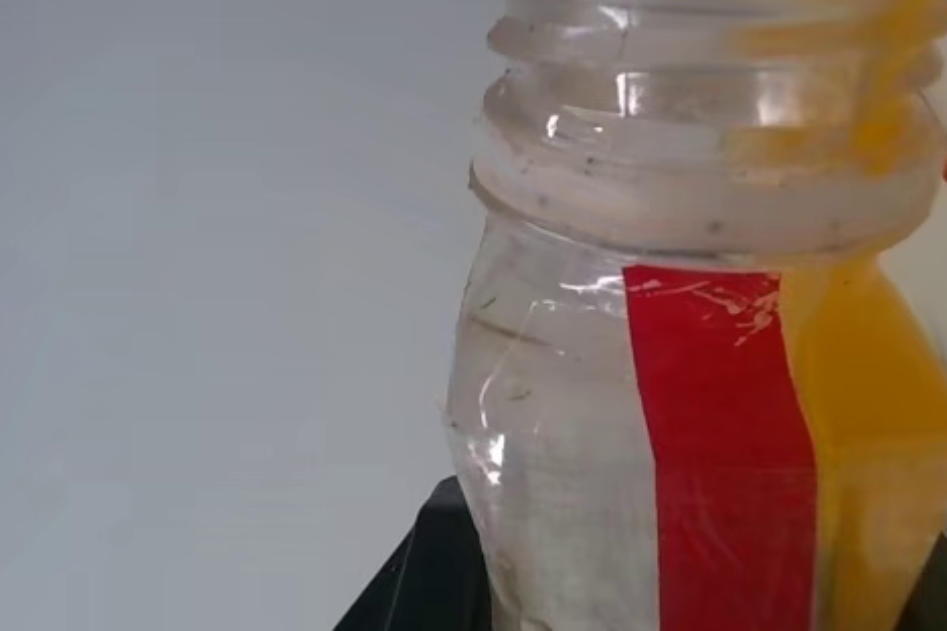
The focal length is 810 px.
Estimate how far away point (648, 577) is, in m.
0.07
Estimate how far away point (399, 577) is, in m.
0.07
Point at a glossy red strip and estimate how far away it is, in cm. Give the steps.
Pixel: (727, 425)
Opposite edges: (661, 582), (813, 576)
Size in pixels = √((813 − 661)² + (582 − 576)²) = 152 px
Physical size ≈ 1.2 cm
Distance from the camera = focal length × physical size / size in pixels = 810 × 1.2 / 152 = 6.4 cm
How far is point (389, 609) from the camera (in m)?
0.07
